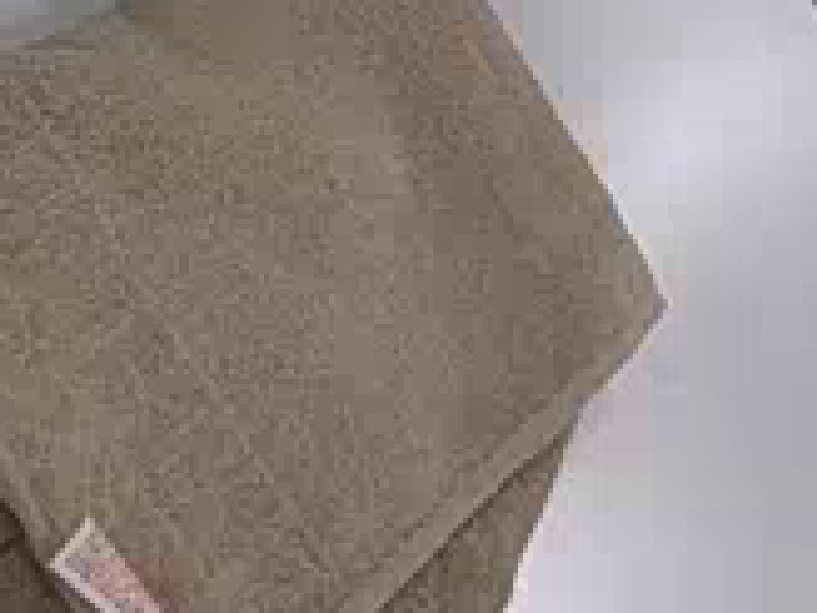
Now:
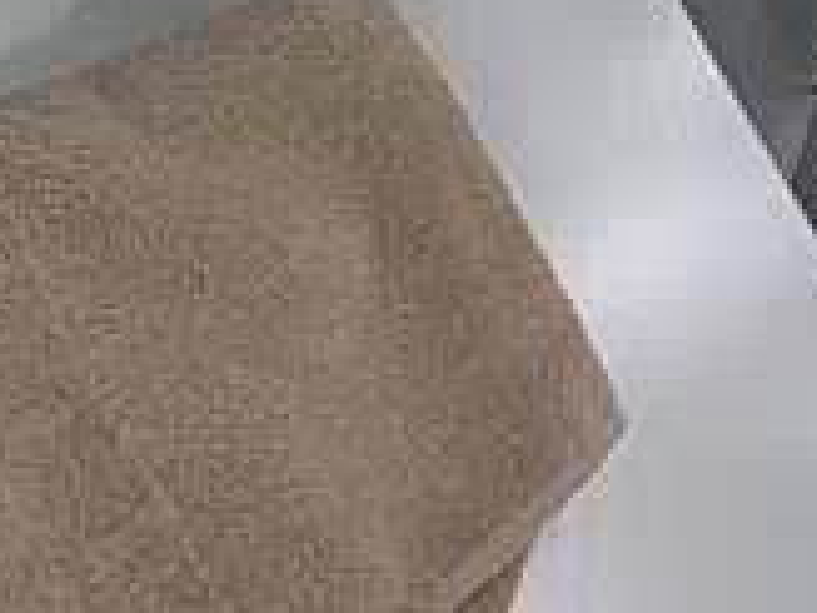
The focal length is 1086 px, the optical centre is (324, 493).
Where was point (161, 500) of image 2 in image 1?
[217, 398]
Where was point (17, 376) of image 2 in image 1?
[79, 294]
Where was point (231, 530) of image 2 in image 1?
[283, 424]
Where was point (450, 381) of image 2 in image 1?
[487, 273]
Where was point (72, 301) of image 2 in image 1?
[124, 221]
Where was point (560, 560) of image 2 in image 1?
[604, 439]
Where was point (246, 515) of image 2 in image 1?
[296, 410]
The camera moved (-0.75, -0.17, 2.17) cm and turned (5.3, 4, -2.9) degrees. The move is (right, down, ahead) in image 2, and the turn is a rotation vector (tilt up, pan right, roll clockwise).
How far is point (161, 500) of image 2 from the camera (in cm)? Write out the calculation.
Match in image 1: (217, 398)
Lens distortion: small
Without the rotation = (217, 398) rotated by (-5.3, -4, 2.9) degrees = (143, 491)
Parallax in x = 143 - 161 = -18 px
Pixels from centre = 143 - 324 = -181 px
Depth = (focal length × move right - pixels from centre × move ahead) / parallax = (1086 × (-0.75) - (-181) × 2.17) / (-18) = (-814.5 - (-392.77)) / (-18) = -421.73 / (-18) = 23.4 cm
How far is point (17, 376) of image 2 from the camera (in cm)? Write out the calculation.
Match in image 1: (79, 294)
Lens distortion: small
Without the rotation = (79, 294) rotated by (-5.3, -4, 2.9) degrees = (10, 380)
Parallax in x = 10 - 17 = -7 px, too small to triangulate
Estimated depth ≈ 21.5 cm
